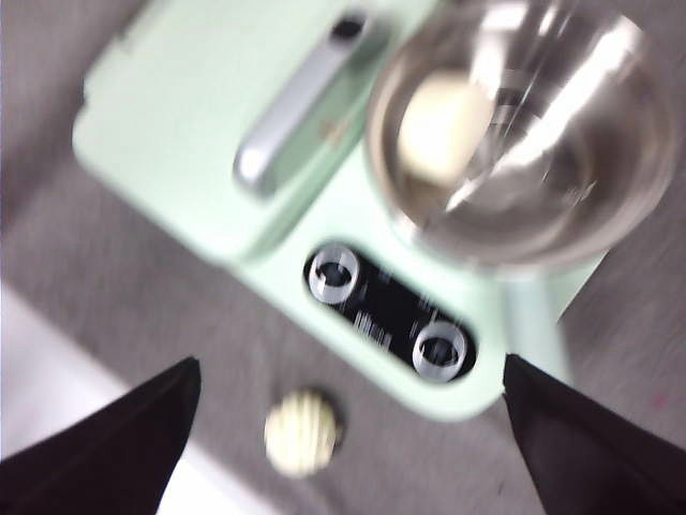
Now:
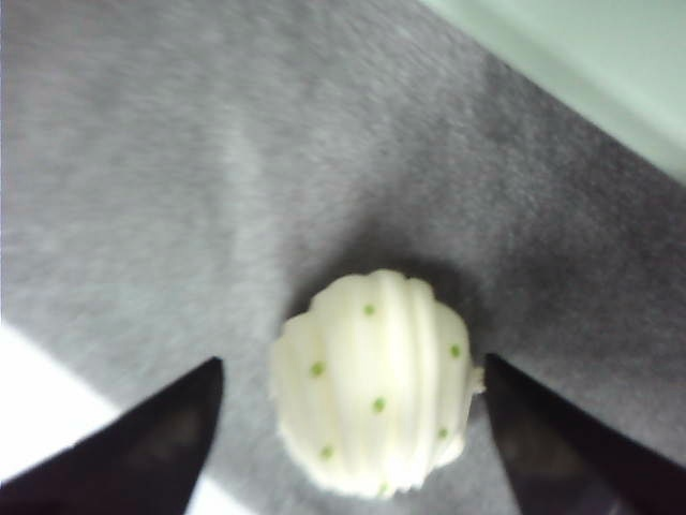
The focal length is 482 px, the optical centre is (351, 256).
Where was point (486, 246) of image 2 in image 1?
[338, 392]
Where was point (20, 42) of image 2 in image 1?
[183, 315]
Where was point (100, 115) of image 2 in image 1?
[209, 341]
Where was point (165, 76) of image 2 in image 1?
[235, 330]
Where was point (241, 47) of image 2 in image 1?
[261, 323]
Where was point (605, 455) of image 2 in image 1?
on the gripper
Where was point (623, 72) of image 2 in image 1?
[347, 357]
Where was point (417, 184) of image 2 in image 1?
[316, 370]
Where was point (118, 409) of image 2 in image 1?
[199, 455]
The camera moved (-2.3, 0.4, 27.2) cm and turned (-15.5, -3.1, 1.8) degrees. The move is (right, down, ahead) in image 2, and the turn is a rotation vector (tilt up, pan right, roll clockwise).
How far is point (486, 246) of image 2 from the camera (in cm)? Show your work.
Match in image 1: (338, 392)
Lens distortion: small
Without the rotation = (338, 392) rotated by (15.5, 3.1, -1.8) degrees = (366, 258)
Shift in x = 366 - 486 = -120 px
Pixels from centre = 366 - 351 = 15 px
Depth = (focal length * move right - pixels from centre * move ahead) / shift = (482 * (-2.3) - 15 * 27.2) / (-120) = (-1108.6 - 408) / (-120) = -1516.6 / (-120) = 12.6 cm
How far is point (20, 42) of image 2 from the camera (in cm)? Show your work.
Match in image 1: (183, 315)
Lens distortion: small
Without the rotation = (183, 315) rotated by (15.5, 3.1, -1.8) degrees = (211, 189)
Shift in x = 211 - 20 = 191 px
Pixels from centre = 211 - 351 = -140 px
Depth = (focal length * move right - pixels from centre * move ahead) / shift = (482 * (-2.3) - (-140) * 27.2) / 191 = (-1108.6 - (-3808)) / 191 = 2699.4 / 191 = 14.1 cm
